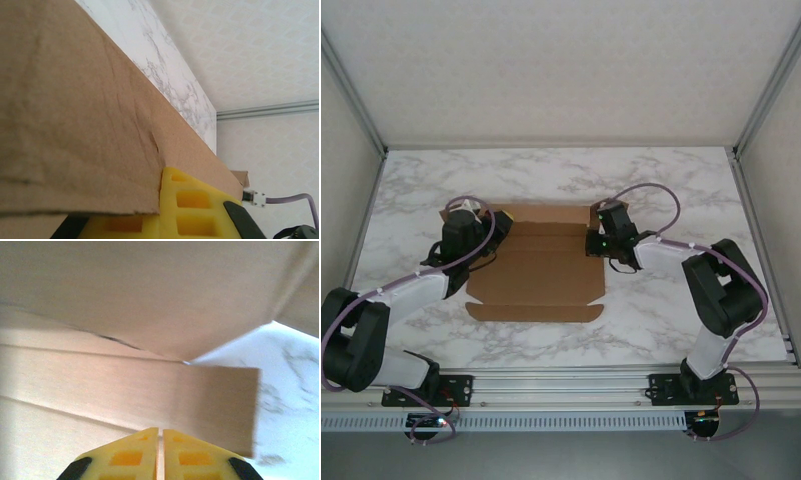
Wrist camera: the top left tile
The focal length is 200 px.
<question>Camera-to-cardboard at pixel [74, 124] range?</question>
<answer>~5.5 cm</answer>
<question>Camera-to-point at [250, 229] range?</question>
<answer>~5.1 cm</answer>
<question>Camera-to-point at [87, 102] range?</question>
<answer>~6.3 cm</answer>
